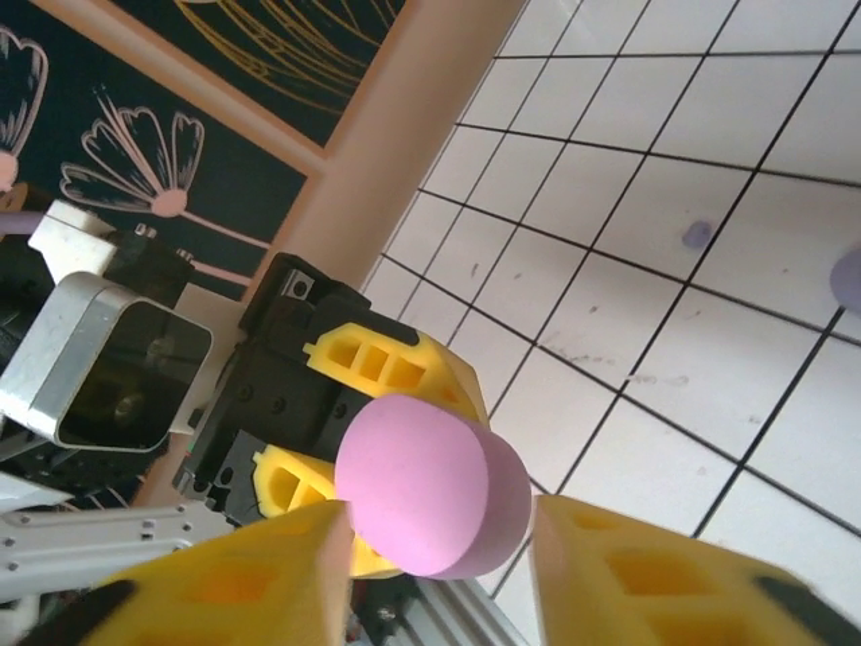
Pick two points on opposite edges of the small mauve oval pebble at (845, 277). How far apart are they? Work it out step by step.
Actual size ≈ 3.1 cm
Endpoints: (845, 256), (845, 307)
Apparent size = 307 - 256 = 51 px
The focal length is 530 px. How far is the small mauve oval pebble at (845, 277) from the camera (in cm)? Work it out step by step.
Depth = focal length × actual size / apparent size = 530 × 3.1 / 51 = 32.2 cm
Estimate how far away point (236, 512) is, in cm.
17.0
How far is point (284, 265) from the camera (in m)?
0.20
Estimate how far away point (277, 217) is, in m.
0.71
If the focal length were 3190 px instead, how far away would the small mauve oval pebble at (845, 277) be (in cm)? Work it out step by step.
Depth = focal length × actual size / apparent size = 3190 × 3.1 / 51 = 193.9 cm
